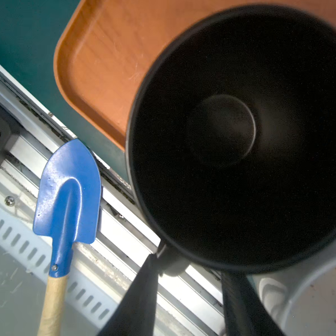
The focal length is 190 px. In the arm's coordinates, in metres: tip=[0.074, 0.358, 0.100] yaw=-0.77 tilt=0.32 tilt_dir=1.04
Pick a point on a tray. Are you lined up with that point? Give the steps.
Tray: pixel (95, 58)
Going straight down, the gripper lands at: (190, 197)
Gap right in the image ~ -0.083 m
Gap up in the image ~ 0.117 m
Image right, in the arm's axes = (cos(yaw), sin(yaw)) = (cos(-0.77), sin(-0.77)) = (0.718, -0.696)
Image up, in the arm's axes = (-sin(yaw), cos(yaw)) = (0.696, 0.718)
Move = gap right * image right + gap up * image up = -0.083 * (0.718, -0.696) + 0.117 * (0.696, 0.718) = (0.022, 0.142) m
Goal = tip + move = (0.074, 0.358) + (0.022, 0.142) = (0.096, 0.500) m
Length of the move = sqrt(0.022**2 + 0.142**2) = 0.144 m
Lined up (within 0.02 m)? 0.144 >= 0.02, so no
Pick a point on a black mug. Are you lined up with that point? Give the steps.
Black mug: pixel (250, 139)
Going straight down, the gripper lands at: (190, 197)
Gap right in the image ~ 0.049 m
Gap up in the image ~ 0.053 m
Image right, in the arm's axes = (cos(yaw), sin(yaw)) = (cos(-0.77), sin(-0.77)) = (0.718, -0.696)
Image up, in the arm's axes = (-sin(yaw), cos(yaw)) = (0.696, 0.718)
Move = gap right * image right + gap up * image up = 0.049 * (0.718, -0.696) + 0.053 * (0.696, 0.718) = (0.072, 0.004) m
Goal = tip + move = (0.074, 0.358) + (0.072, 0.004) = (0.146, 0.362) m
Length of the move = sqrt(0.072**2 + 0.004**2) = 0.072 m
Lined up (within 0.02 m)? 0.072 >= 0.02, so no
